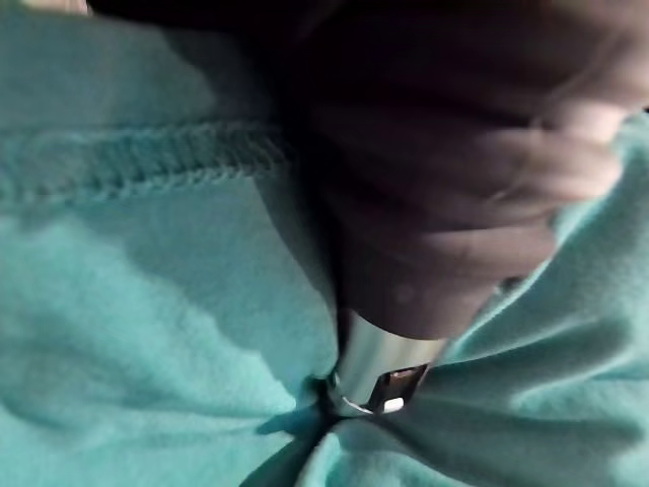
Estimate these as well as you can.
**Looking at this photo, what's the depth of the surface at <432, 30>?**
0.045 m

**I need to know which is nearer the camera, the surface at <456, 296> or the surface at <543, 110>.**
the surface at <543, 110>

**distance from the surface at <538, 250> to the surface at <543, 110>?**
0.032 m

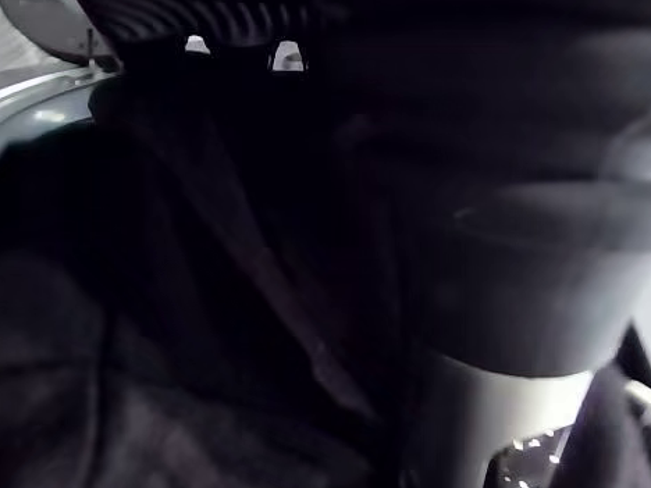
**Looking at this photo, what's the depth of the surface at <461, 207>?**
0.063 m

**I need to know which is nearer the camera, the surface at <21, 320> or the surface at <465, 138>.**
the surface at <465, 138>

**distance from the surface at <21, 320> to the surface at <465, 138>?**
0.100 m

